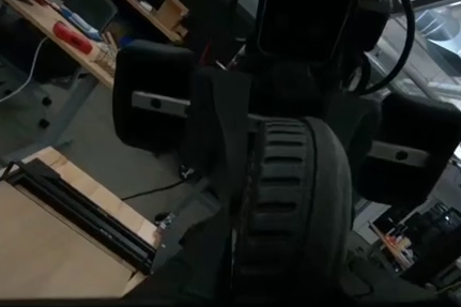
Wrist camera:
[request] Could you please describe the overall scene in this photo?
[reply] The photo shows a dim indoor space that looks like a workshop or lab, seen at a tilt. Dark equipment fills much of the view, including a thick ribbed part in the middle that resembles a tyre. Behind it are a work surface with items on it, pale wooden panels and a grey floor.
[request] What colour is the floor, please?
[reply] The floor is grey.
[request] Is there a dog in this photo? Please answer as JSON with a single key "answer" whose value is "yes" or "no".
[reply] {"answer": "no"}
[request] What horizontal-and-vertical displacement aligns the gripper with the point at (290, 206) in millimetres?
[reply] The move is 4mm to the right and 24mm up.
